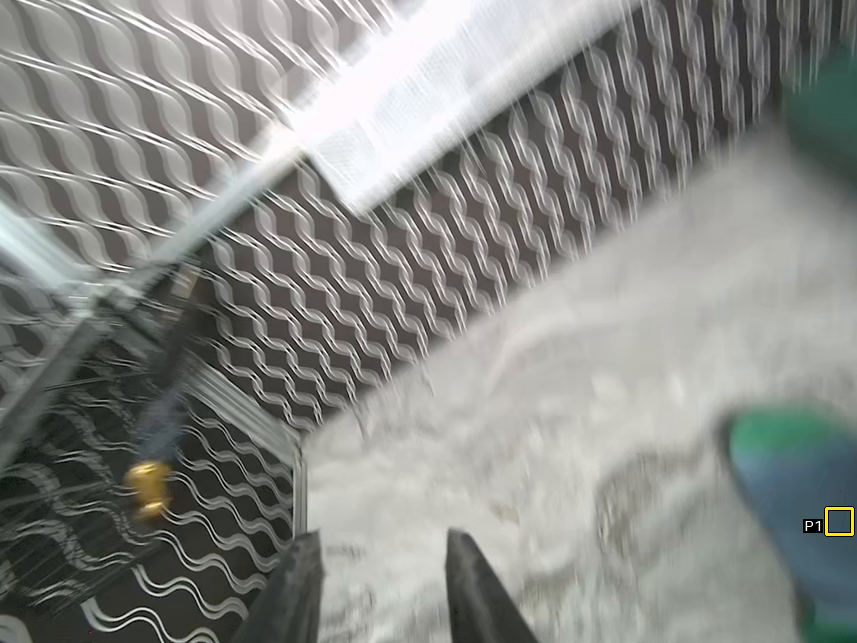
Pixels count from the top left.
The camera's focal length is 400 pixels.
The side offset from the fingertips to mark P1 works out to 349 millimeters to the right.
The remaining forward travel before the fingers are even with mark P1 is 145 millimeters.
